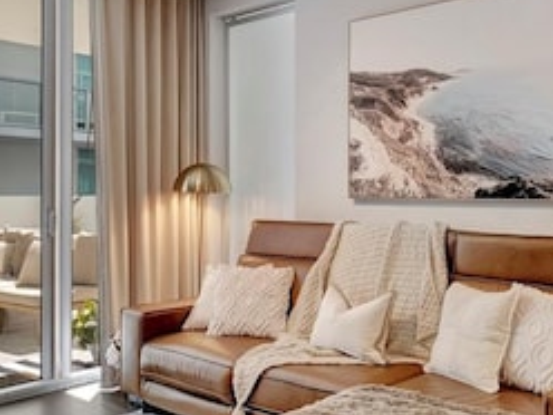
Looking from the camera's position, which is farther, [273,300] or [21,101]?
[21,101]

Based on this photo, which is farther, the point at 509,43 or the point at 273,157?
the point at 273,157

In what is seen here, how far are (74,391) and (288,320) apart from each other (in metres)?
1.66

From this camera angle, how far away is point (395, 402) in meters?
2.35

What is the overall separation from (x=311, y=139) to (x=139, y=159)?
121 centimetres

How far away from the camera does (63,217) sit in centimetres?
455

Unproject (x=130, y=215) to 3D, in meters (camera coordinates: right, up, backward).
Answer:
(-0.98, -0.05, -4.63)

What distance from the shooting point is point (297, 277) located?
3.87 m

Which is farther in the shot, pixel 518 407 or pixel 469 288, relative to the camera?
pixel 469 288

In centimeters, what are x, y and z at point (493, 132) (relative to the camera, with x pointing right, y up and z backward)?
(116, 40, -331)

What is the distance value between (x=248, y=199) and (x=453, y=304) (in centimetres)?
236

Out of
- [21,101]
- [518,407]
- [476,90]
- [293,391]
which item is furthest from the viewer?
[21,101]

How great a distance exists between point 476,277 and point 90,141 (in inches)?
110

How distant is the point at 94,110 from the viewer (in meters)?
4.49

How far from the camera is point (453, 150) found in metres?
3.50

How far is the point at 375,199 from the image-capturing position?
12.9 feet

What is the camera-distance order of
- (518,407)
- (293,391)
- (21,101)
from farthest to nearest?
(21,101)
(293,391)
(518,407)

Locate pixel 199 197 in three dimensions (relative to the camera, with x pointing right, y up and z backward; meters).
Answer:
(-0.56, 0.08, -5.05)

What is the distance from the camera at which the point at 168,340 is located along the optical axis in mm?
3700

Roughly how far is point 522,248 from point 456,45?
1.21m

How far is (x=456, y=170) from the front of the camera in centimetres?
349

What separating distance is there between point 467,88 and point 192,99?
2.29m

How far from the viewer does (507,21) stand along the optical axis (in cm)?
323
